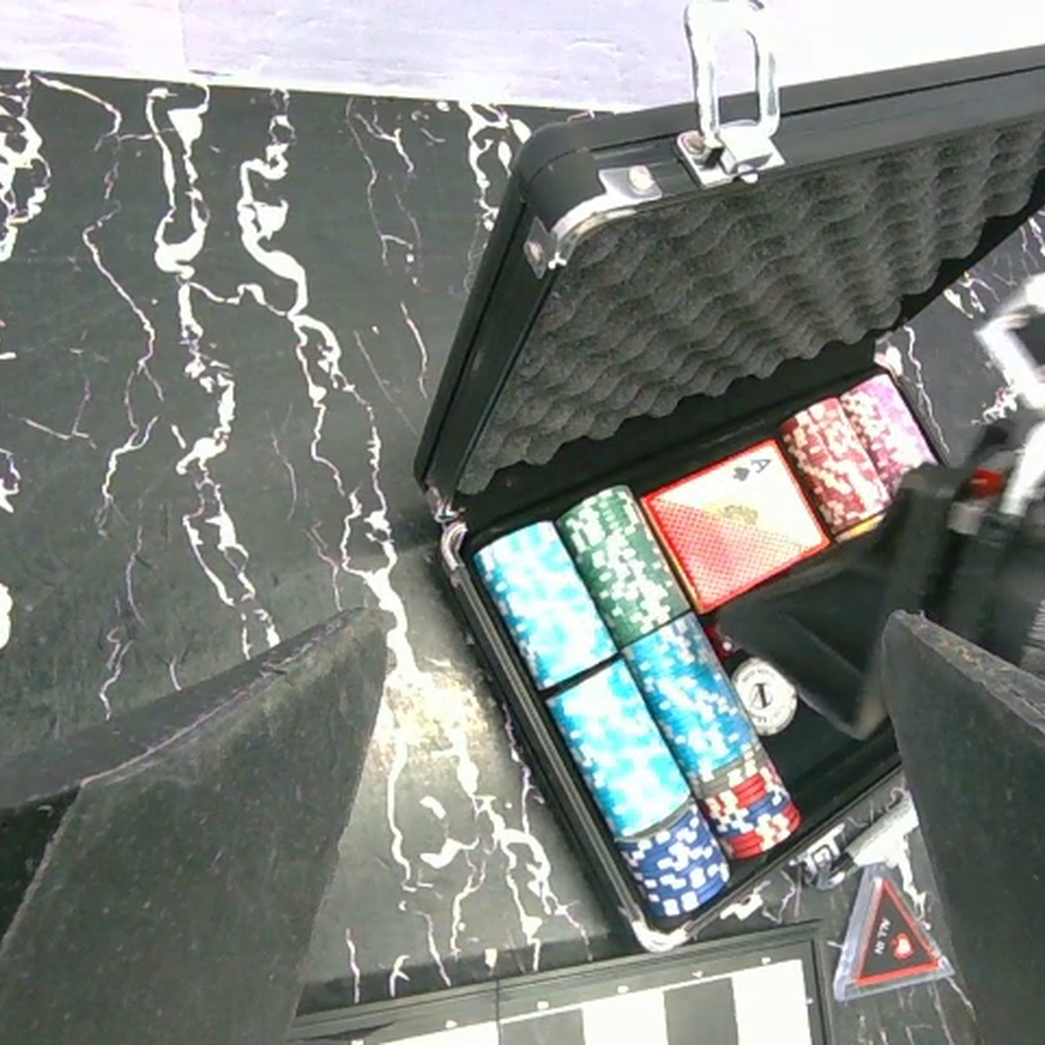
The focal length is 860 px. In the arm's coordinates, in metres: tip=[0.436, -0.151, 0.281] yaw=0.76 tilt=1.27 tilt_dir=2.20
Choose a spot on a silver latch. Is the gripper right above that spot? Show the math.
Silver latch: pixel (719, 151)
Going straight down, the gripper lands at: (401, 768)
Error right in the image ~ 0.025 m
Error up in the image ~ 0.127 m
Image right, in the arm's axes = (cos(yaw), sin(yaw)) = (cos(0.76), sin(0.76)) = (0.725, 0.689)
Image up, in the arm's axes = (-sin(yaw), cos(yaw)) = (-0.689, 0.725)
Move = error right * image right + error up * image up = 0.025 * (0.725, 0.689) + 0.127 * (-0.689, 0.725) = (-0.069, 0.109) m
New position = tip + move = (0.436, -0.151) + (-0.069, 0.109) = (0.367, -0.042) m
Length of the move = sqrt((-0.069)**2 + 0.109**2) = 0.129 m
Lined up (within 0.02 m)? 0.129 >= 0.02, so no
